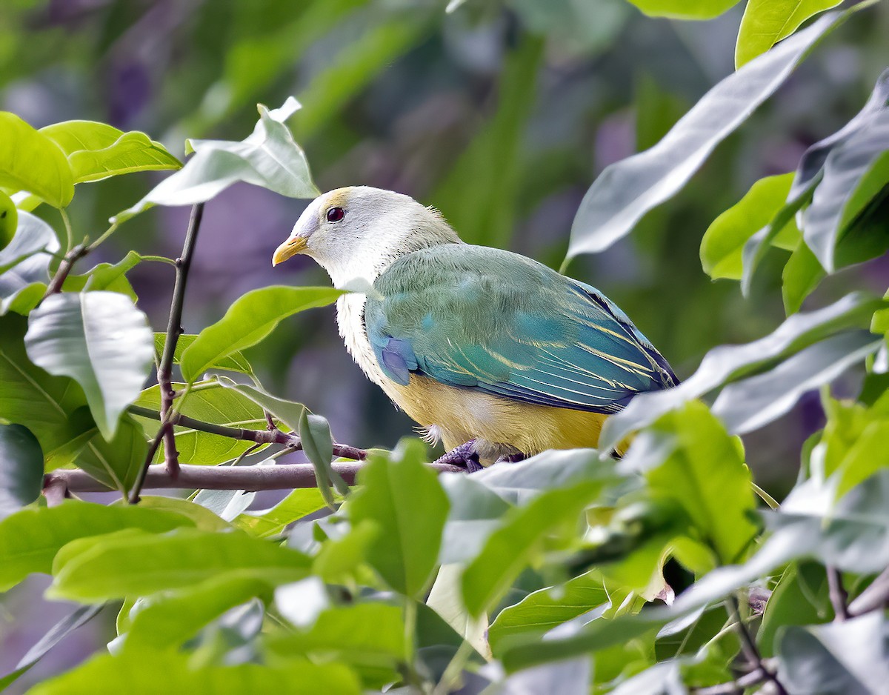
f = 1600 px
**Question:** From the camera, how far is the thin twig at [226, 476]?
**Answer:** approx. 62 cm

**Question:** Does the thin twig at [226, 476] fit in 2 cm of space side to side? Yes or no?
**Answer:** yes

